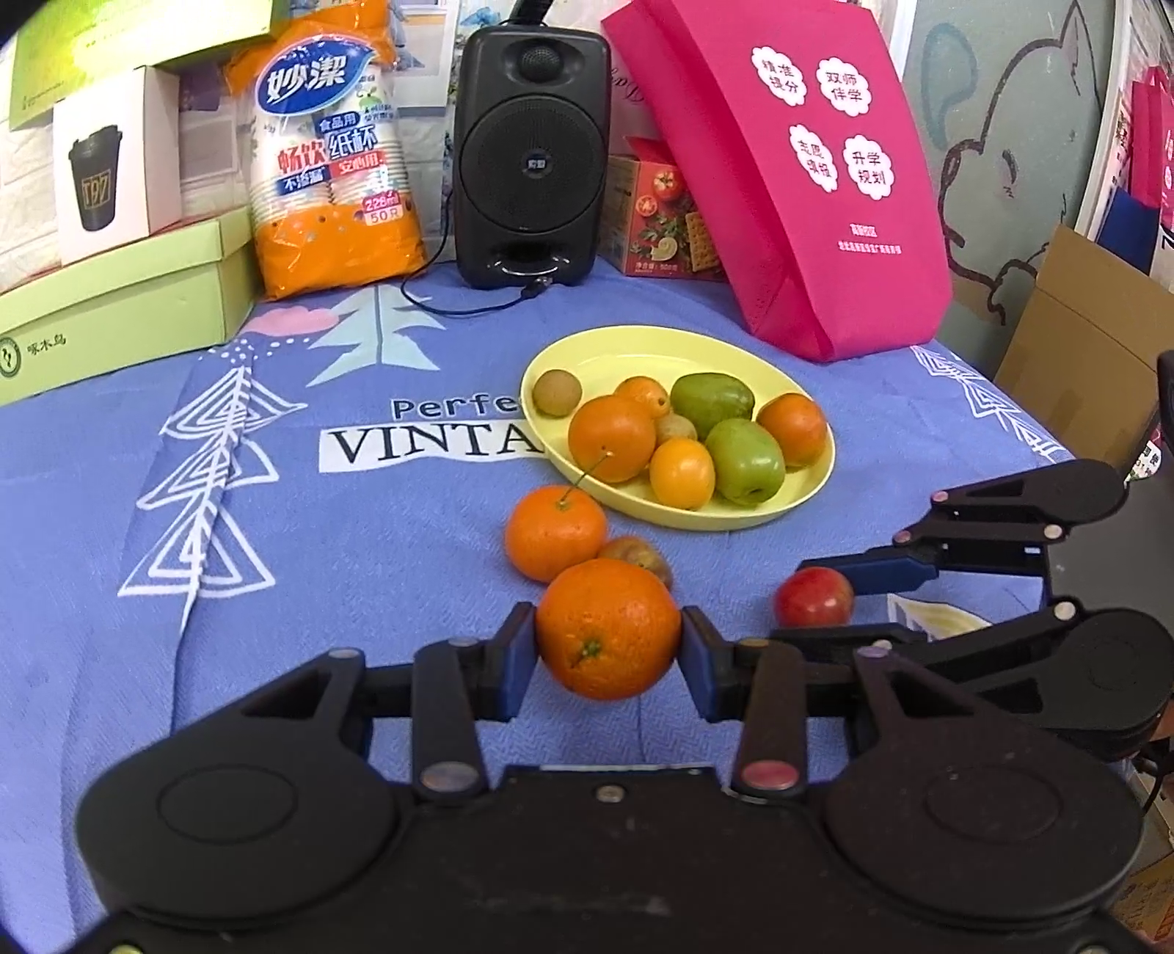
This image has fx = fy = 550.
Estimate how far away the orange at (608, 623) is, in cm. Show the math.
Real size ≈ 3.7 cm
Endpoints: (608, 559), (608, 699)
Apparent size = 699 - 559 = 140 px
Depth = focal length * real size / apparent size = 550 * 3.7 / 140 = 14.5 cm
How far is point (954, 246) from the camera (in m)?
0.782
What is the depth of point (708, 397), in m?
0.294
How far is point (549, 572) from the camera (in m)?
0.212
